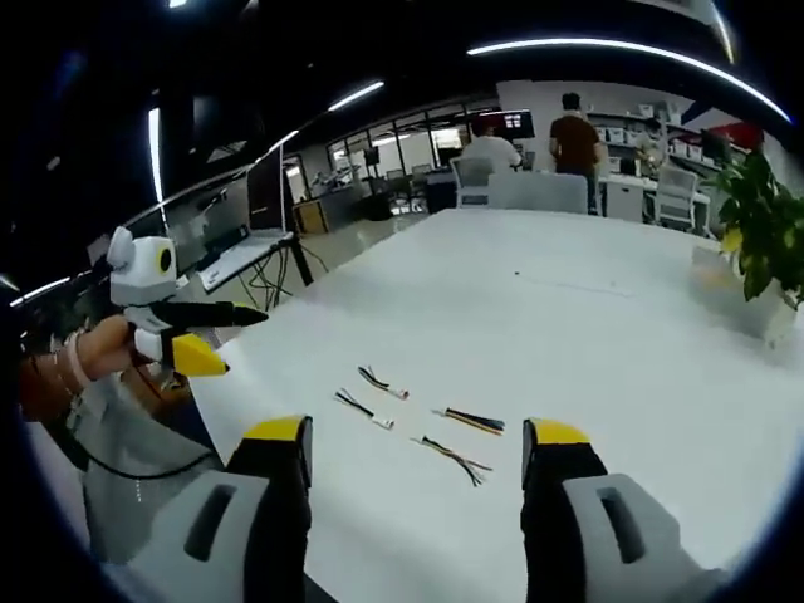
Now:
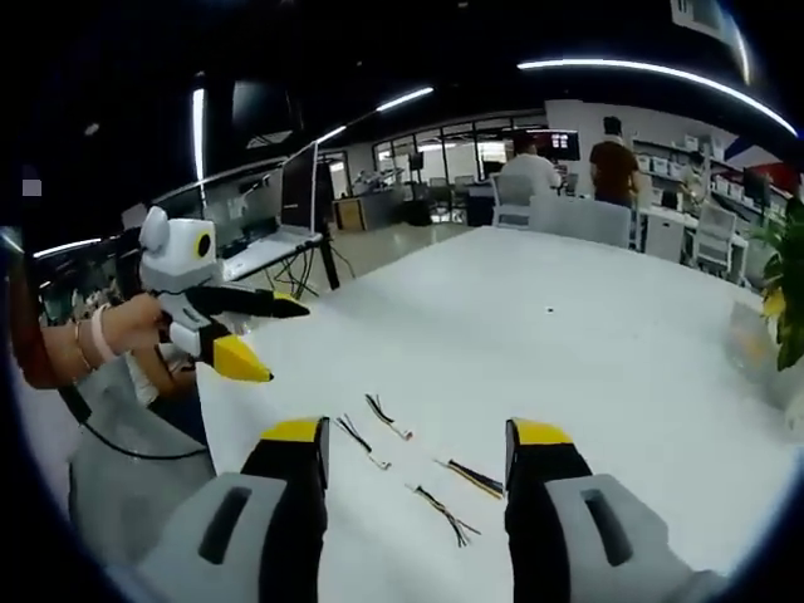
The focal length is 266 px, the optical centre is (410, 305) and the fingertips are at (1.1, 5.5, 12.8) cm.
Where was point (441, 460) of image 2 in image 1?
[439, 410]
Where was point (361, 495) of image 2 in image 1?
[370, 455]
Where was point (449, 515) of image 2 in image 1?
[457, 458]
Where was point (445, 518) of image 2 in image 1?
[454, 461]
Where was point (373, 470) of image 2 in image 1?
[378, 431]
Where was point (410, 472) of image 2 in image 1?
[413, 427]
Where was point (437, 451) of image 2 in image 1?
[434, 403]
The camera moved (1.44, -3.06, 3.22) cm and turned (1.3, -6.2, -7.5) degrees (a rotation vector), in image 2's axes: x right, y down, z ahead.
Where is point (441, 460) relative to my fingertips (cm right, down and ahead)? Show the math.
Match in image 1: (439, 410)
Lens distortion: too large to triangulate
Depth by eye ≈ 24.2 cm
Right of the camera ≈ 3.2 cm
Down from the camera ≈ 16.2 cm
Offset = (right, down, depth) - fingertips = (3.2, 16.2, 24.2) - (1.1, 5.5, 12.8) = (2.1, 10.7, 11.4) cm
Is that point where the fingertips would close? no
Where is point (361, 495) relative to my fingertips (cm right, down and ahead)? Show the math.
Match in image 1: (370, 455)
Lens distortion: too large to triangulate
Depth by eye ≈ 21.2 cm
Right of the camera ≈ -4.9 cm
Down from the camera ≈ 19.0 cm
Offset = (right, down, depth) - fingertips = (-4.9, 19.0, 21.2) - (1.1, 5.5, 12.8) = (-6.0, 13.5, 8.4) cm
Is that point where the fingertips would close? no
